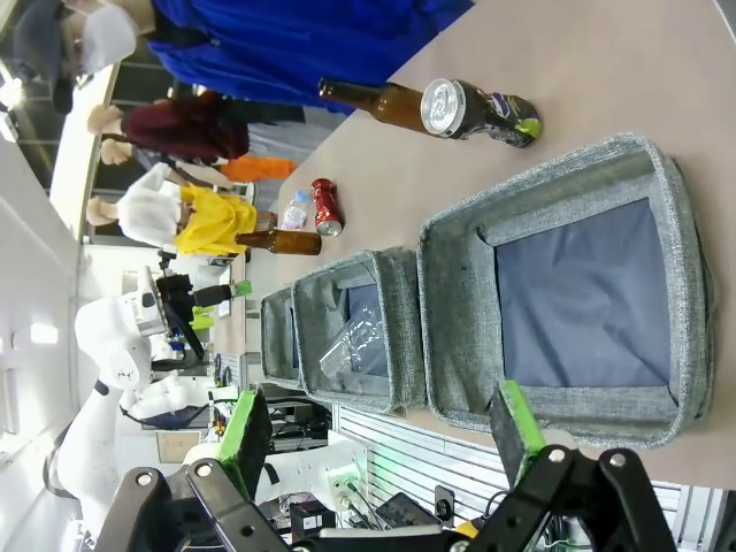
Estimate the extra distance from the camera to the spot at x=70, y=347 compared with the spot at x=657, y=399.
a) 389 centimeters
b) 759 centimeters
a) 389 centimeters
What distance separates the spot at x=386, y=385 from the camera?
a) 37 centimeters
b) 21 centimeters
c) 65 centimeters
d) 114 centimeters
c) 65 centimeters
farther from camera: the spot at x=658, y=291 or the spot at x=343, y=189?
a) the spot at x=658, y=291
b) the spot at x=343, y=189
b) the spot at x=343, y=189
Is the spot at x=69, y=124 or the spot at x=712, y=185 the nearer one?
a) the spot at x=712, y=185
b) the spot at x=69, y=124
a) the spot at x=712, y=185
